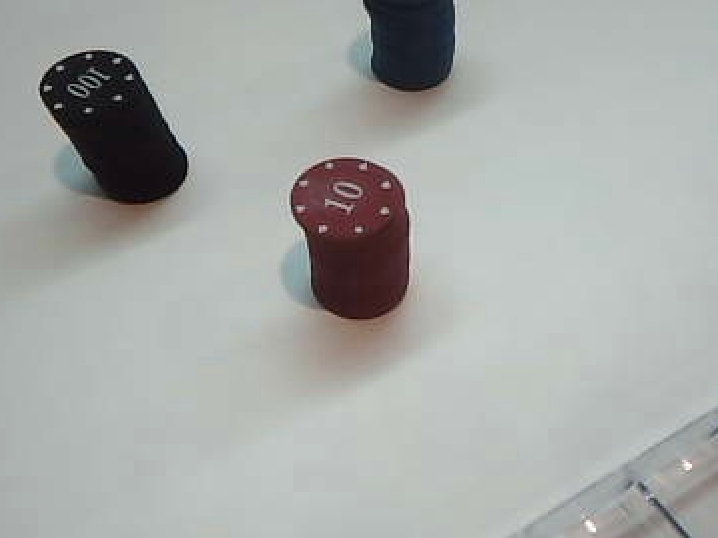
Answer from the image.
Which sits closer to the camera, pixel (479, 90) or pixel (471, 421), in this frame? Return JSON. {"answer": "pixel (471, 421)"}
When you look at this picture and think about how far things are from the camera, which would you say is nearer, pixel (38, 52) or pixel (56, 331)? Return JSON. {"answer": "pixel (56, 331)"}
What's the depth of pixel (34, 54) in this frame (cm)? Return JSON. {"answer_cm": 45.7}
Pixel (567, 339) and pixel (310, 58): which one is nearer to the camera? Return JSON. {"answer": "pixel (567, 339)"}
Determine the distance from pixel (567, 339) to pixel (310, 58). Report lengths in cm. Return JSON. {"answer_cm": 19.8}
